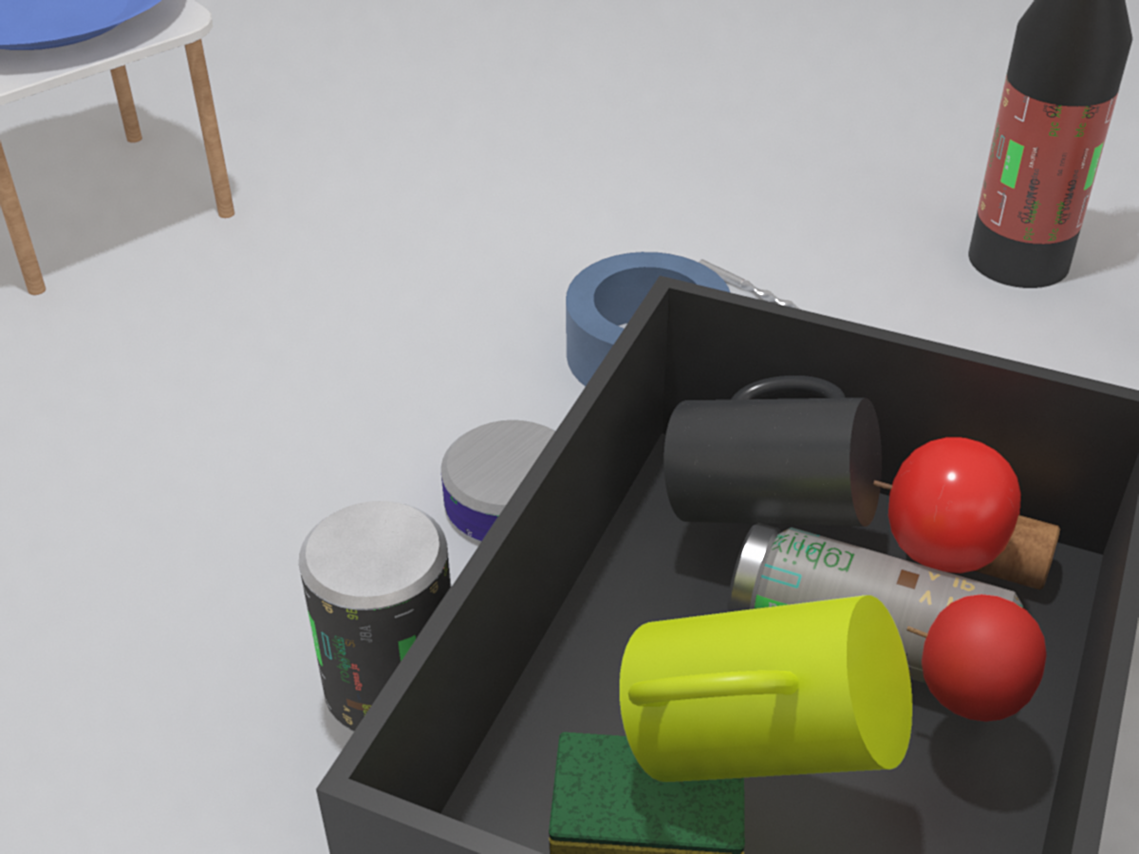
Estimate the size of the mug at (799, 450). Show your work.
Actual span ~ 12.2 cm
Endpoints: (665, 447), (881, 452)
Span in the image = sqrt((881 - 665)**2 + (452 - 447)**2) = 216 px
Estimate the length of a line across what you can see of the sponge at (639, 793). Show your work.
Actual span ~ 9.1 cm
Endpoints: (552, 793), (743, 793)
Span in the image = 743 - 552 = 191 px
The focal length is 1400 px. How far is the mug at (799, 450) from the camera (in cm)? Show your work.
Distance = focal length * actual span / span in the image = 1400 * 12.2 / 216 = 79.1 cm
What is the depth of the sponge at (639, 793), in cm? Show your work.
Distance = focal length * actual span / span in the image = 1400 * 9.1 / 191 = 66.7 cm
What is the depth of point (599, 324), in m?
0.936
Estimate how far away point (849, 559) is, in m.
0.752
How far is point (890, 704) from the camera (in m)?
0.620
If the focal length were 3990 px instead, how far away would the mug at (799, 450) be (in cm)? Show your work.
Distance = focal length * actual span / span in the image = 3990 * 12.2 / 216 = 225.4 cm
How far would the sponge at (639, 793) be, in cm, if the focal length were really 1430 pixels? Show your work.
Distance = focal length * actual span / span in the image = 1430 * 9.1 / 191 = 68.1 cm
